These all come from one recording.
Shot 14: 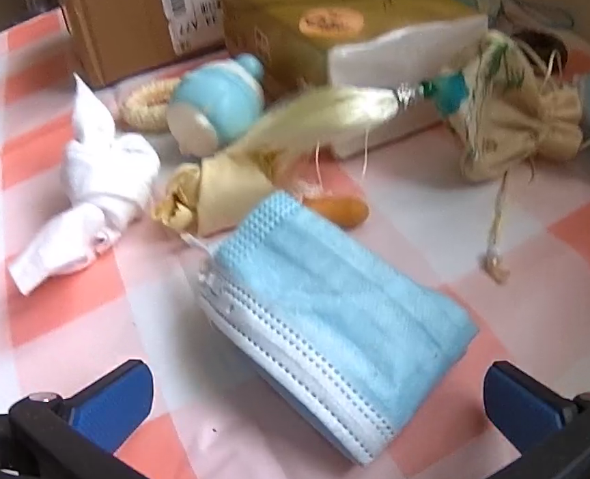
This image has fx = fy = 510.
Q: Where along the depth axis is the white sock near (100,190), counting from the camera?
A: 19.9 centimeters
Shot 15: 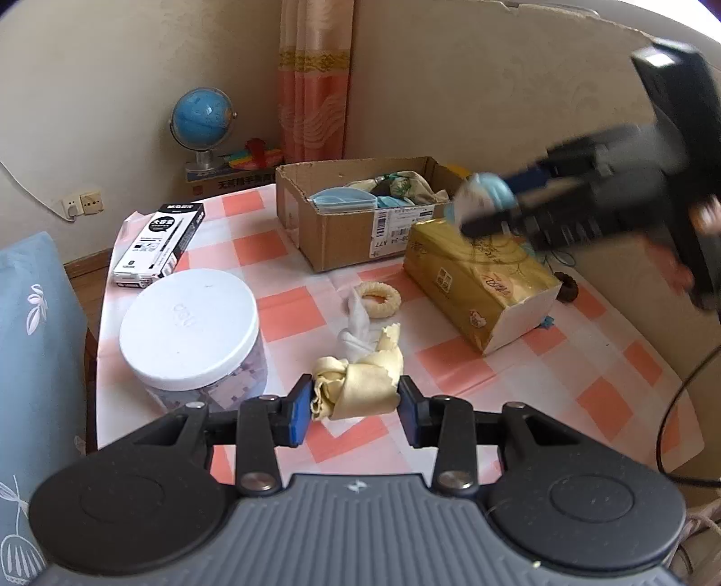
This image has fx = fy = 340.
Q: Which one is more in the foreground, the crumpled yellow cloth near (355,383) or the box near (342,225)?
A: the crumpled yellow cloth
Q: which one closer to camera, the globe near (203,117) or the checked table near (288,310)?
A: the checked table
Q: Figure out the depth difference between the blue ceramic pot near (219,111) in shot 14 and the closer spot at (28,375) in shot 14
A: 4.6 centimeters
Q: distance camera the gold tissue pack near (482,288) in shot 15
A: 25.9 centimeters
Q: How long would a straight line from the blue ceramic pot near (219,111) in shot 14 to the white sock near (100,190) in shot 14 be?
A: 6.3 centimeters
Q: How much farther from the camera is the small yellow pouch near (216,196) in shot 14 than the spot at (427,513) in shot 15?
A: 14.6 centimeters
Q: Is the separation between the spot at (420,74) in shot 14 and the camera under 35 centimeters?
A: yes
